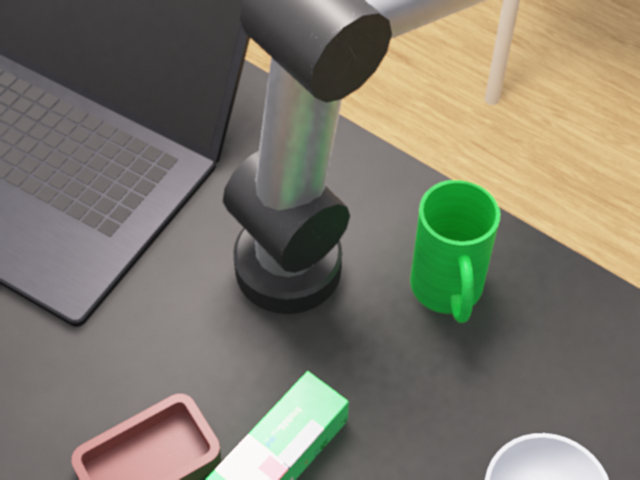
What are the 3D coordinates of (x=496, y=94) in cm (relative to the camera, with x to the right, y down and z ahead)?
(32.9, -27.1, 205.0)

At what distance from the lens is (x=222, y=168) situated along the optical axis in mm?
1110

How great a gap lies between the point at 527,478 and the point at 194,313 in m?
0.332

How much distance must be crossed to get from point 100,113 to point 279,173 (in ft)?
1.061

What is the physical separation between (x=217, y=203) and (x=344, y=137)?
152 millimetres

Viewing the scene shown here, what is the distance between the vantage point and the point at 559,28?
2188mm

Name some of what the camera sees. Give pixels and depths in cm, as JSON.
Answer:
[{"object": "mug", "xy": [449, 259], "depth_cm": 94.3}]

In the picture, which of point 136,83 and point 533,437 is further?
point 136,83

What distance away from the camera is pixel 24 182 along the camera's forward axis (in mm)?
1085

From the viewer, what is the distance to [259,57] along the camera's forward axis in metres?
2.141

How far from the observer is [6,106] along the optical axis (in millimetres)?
1140

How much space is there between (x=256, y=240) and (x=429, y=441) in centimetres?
22.8

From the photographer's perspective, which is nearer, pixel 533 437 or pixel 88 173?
pixel 533 437

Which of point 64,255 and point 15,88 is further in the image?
point 15,88

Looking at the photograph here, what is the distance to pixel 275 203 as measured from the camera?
0.915 m

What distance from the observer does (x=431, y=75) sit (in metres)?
2.116

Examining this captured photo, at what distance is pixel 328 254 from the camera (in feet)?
3.314

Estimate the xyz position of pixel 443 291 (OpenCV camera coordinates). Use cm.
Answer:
(11.1, 4.6, 98.6)
